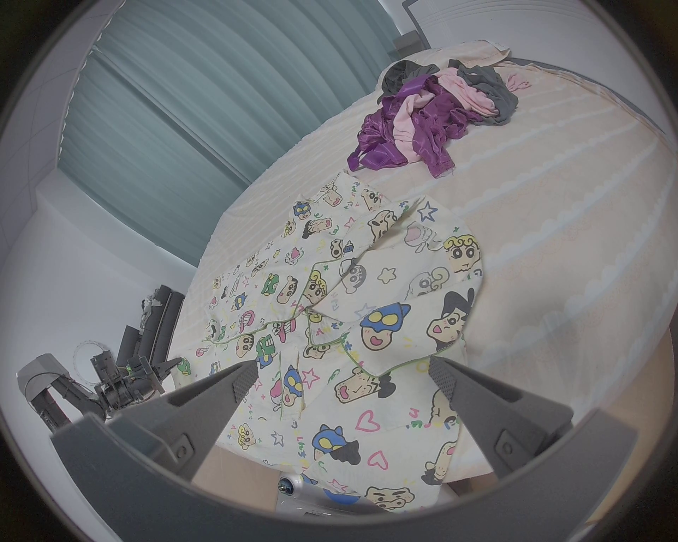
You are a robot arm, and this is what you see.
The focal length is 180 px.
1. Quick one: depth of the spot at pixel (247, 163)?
The camera is 131.8cm from the spot at pixel (247, 163).
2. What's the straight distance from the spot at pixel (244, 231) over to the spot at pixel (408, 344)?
Somewhere around 69.6cm.
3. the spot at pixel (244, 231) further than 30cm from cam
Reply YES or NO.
YES.
